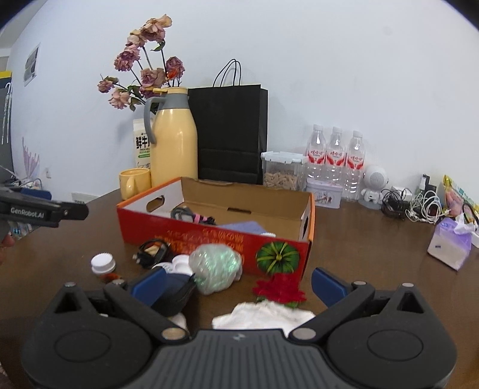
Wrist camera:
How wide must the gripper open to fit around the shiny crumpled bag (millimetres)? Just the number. 64
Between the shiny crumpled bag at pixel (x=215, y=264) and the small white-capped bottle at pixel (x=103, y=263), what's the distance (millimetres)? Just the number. 183
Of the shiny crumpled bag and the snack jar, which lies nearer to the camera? shiny crumpled bag
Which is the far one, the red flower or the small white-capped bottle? small white-capped bottle
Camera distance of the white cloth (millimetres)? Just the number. 225
